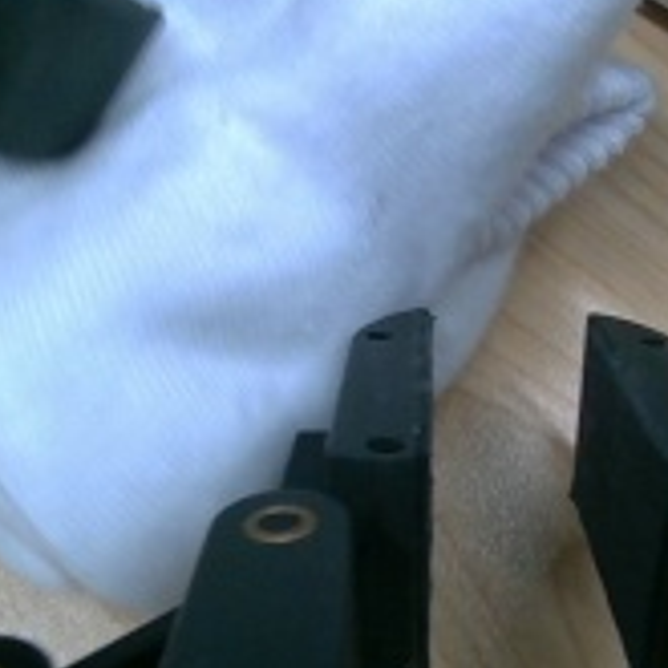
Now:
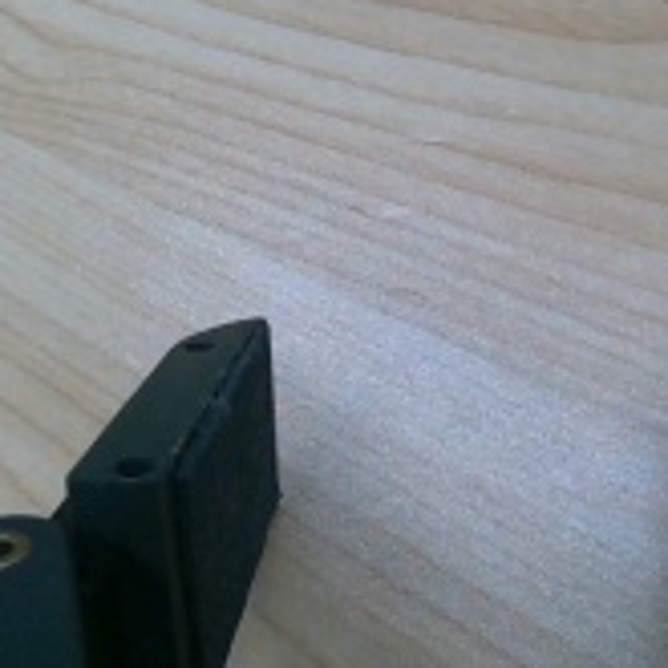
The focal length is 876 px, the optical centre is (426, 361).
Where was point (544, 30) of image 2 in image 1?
out of view
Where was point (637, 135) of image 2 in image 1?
out of view
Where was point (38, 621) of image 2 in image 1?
on the gripper
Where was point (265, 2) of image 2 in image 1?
out of view
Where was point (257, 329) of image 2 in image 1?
on the gripper
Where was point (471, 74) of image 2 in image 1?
out of view
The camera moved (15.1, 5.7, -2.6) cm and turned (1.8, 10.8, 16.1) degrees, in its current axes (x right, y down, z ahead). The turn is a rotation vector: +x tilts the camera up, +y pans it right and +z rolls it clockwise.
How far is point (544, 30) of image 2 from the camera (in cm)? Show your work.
Same point in image 1: out of view, so can't triangulate
Estimated depth ≈ 14.6 cm
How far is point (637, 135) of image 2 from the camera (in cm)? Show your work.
Same point in image 1: out of view, so can't triangulate
Estimated depth ≈ 13.5 cm
